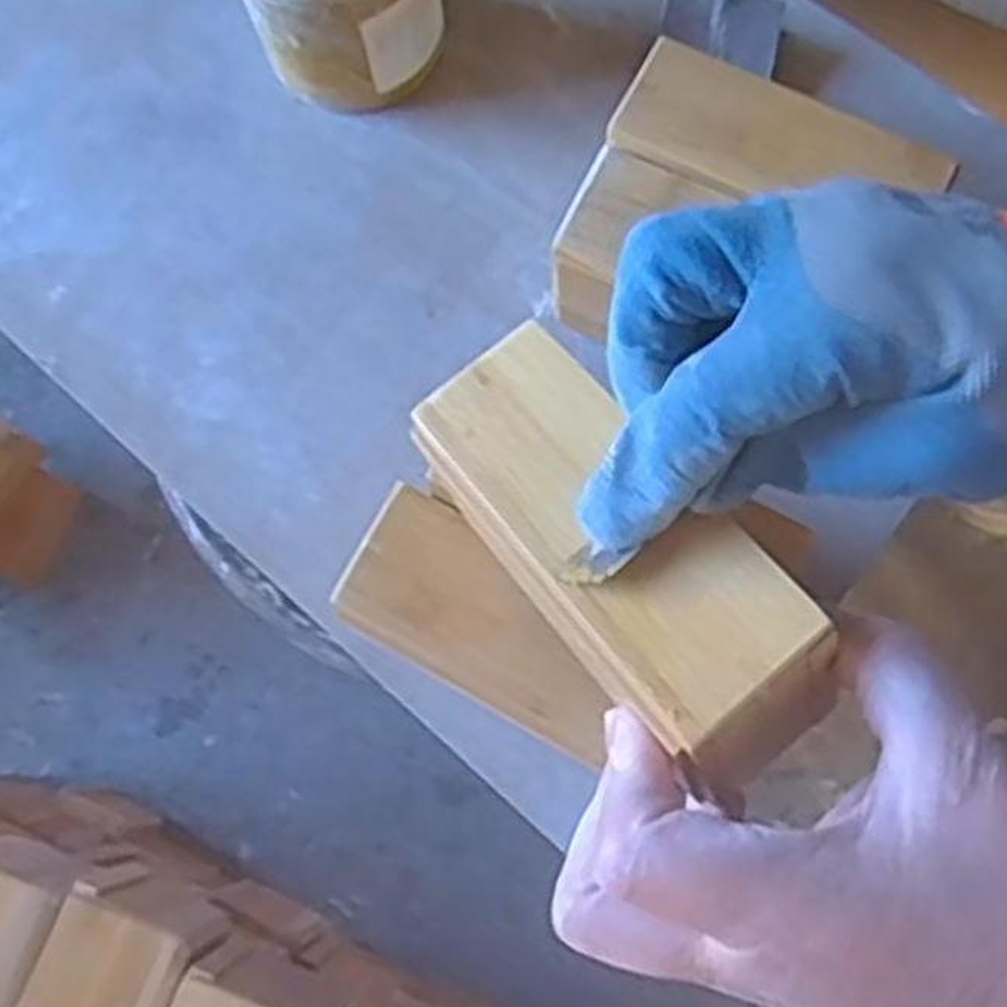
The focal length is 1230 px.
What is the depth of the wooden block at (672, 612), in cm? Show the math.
Opposite edges: (449, 380), (797, 737)
Real size ≈ 13.6 cm
Size in the image = sqrt((797 - 449)^2 + (737 - 380)^2) = 499 px
Depth = focal length * real size / size in the image = 1230 * 13.6 / 499 = 33.5 cm
